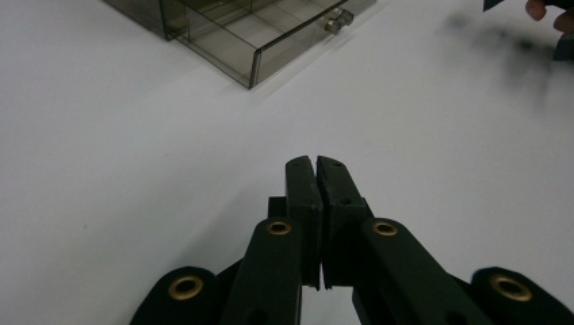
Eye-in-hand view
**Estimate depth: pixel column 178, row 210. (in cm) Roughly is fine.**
Around 15 cm.

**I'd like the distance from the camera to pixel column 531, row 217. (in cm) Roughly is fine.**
Around 19 cm.

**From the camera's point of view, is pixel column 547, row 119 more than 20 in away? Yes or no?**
No

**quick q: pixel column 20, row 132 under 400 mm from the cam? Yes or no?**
Yes

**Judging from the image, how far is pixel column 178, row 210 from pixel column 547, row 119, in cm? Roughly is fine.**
~31 cm

